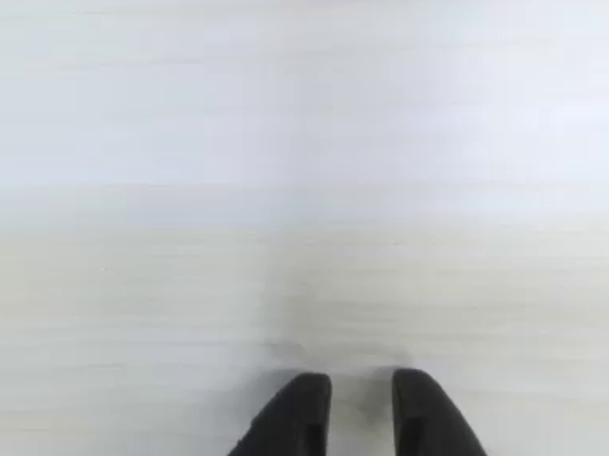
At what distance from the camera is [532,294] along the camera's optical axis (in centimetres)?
12.9

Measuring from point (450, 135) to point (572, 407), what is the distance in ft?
0.22

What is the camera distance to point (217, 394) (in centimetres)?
13.3

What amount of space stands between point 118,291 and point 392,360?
0.222ft

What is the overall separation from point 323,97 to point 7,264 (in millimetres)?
88

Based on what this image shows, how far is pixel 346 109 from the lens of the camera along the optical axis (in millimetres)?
131

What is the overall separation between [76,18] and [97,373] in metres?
0.09

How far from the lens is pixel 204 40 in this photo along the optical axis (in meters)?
0.13

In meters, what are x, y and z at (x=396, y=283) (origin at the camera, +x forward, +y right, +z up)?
(0.131, 0.021, -0.013)

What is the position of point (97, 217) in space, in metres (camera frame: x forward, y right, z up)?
(0.134, -0.051, 0.003)

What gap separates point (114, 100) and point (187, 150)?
0.071 feet

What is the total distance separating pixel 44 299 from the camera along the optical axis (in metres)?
0.14

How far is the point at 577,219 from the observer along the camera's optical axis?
12.8 centimetres

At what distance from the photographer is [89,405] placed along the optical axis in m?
0.14

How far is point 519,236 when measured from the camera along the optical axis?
0.423 feet

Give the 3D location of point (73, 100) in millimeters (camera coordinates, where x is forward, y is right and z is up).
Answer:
(134, -57, 31)

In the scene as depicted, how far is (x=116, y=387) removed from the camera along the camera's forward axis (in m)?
0.13

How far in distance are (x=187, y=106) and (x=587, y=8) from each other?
9.4 cm
